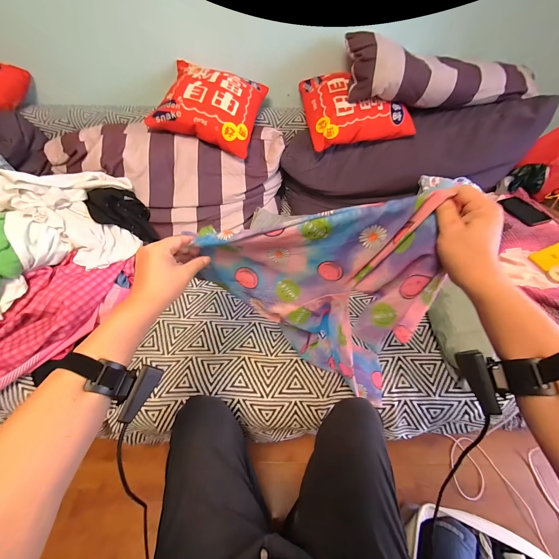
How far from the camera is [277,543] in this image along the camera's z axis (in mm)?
418

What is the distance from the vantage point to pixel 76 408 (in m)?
0.266

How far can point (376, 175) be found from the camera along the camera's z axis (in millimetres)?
981

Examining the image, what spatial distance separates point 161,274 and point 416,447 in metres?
1.021

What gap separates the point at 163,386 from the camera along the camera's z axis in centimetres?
67.6

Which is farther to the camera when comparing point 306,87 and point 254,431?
point 306,87

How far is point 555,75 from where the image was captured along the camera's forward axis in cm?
112.3

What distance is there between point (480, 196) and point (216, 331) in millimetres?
672

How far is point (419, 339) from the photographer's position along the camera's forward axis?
0.743 m

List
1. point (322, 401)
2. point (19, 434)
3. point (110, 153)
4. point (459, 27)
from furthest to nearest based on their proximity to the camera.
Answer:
1. point (459, 27)
2. point (110, 153)
3. point (322, 401)
4. point (19, 434)

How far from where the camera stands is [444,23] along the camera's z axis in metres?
1.368

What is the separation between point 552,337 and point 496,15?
178.0 cm

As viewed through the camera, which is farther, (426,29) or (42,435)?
(426,29)

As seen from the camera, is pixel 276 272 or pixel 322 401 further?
pixel 322 401

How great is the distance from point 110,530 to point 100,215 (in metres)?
0.920

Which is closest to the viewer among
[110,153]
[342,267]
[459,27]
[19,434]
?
[19,434]

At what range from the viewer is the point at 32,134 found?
98.2 cm

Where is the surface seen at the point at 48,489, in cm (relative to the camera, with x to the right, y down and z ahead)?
(-20.7, 18.8, 23.1)

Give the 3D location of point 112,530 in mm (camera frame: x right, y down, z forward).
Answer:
(-469, 707, 727)

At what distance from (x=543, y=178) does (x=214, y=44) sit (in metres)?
1.598

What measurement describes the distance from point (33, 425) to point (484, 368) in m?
0.479

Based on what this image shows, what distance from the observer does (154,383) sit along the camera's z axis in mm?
344

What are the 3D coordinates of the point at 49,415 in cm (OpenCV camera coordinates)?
(-22.5, 13.4, 25.4)
